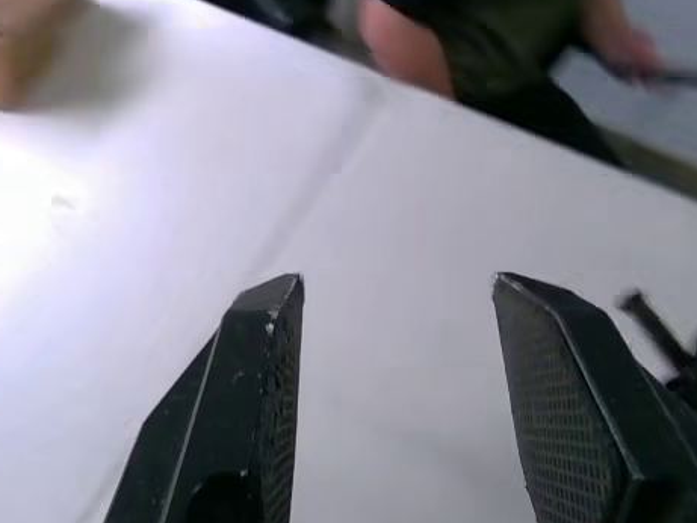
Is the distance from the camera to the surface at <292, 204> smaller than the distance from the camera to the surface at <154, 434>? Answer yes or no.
No.

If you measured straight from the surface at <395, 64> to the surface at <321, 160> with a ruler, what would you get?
38.9 centimeters.

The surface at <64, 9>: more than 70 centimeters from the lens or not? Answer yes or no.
No.

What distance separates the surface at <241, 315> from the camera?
7.6 centimeters.

